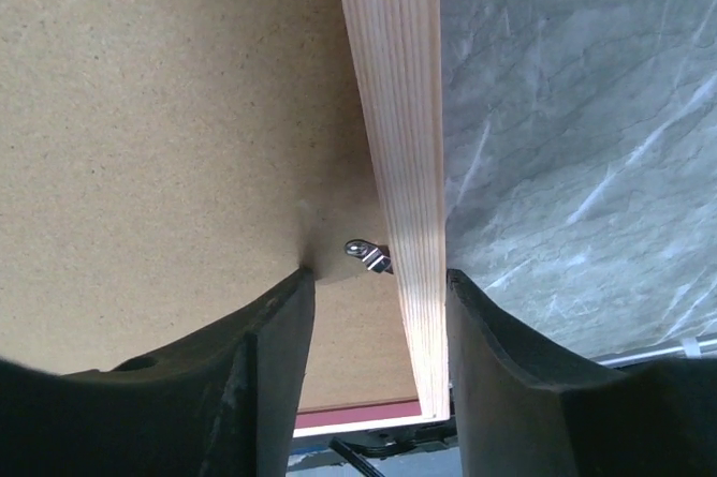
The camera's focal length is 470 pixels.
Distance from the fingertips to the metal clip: 0.01m.
